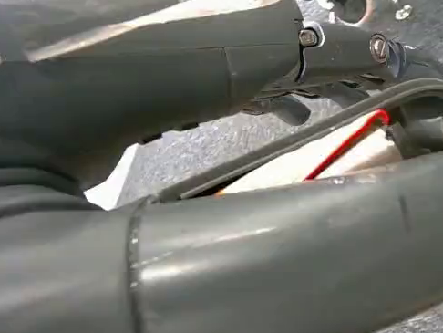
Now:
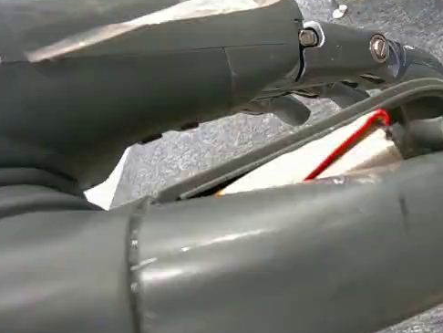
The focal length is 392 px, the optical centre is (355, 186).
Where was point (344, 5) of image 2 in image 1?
hidden
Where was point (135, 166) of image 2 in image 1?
[134, 185]
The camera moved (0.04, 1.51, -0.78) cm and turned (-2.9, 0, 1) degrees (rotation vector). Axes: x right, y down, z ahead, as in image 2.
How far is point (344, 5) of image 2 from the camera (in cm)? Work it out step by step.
In image 1: hidden, so can't triangulate
Estimated depth ≈ 129.7 cm
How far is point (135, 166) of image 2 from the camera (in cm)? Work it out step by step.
In image 1: (134, 185)
Lens distortion: small
With the camera's turn undone = (134, 185) rotated by (2.9, 0, -1) degrees = (134, 169)
Parallax in y = 169 - 166 = 3 px, too small to triangulate
Estimated depth ≈ 177.0 cm
